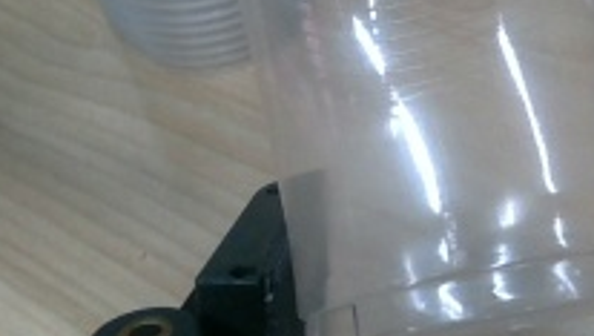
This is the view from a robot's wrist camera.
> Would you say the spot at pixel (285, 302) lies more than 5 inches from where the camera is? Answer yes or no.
no
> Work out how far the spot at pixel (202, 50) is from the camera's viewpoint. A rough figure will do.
Approximately 8 inches.
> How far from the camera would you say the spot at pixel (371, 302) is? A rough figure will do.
Maybe 3 inches.
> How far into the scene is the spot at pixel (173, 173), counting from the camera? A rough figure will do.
Somewhere near 8 inches.
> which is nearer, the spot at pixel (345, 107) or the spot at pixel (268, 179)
It's the spot at pixel (345, 107).
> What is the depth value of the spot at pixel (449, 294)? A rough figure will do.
Approximately 3 inches.
